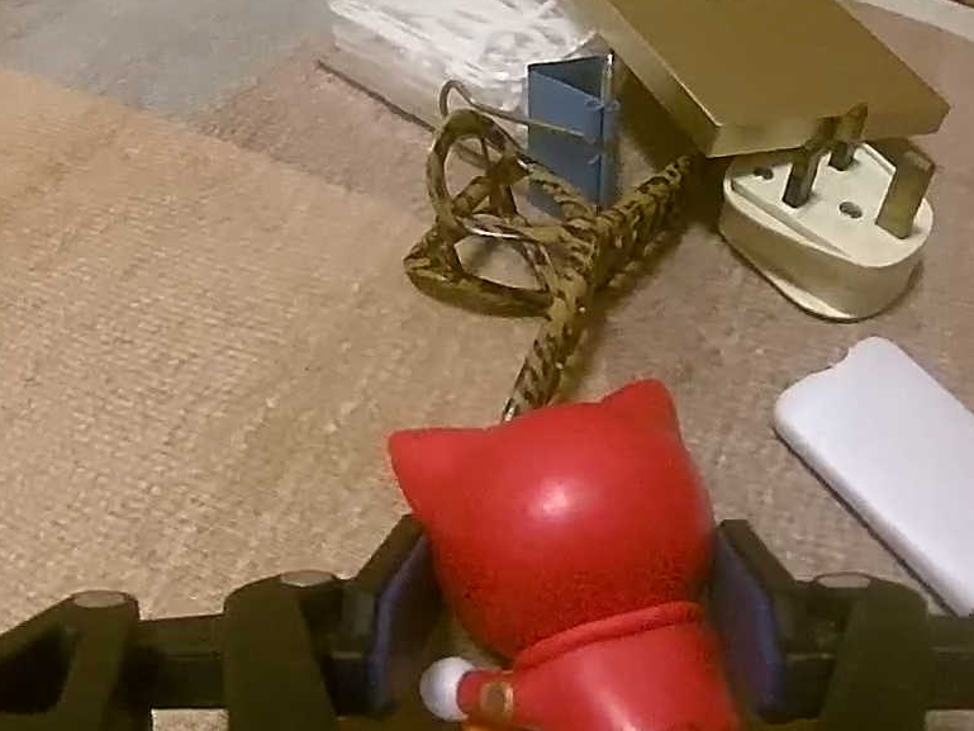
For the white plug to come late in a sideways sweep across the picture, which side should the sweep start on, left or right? left
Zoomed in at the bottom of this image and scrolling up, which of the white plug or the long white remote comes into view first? the long white remote
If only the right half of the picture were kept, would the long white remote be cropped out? no
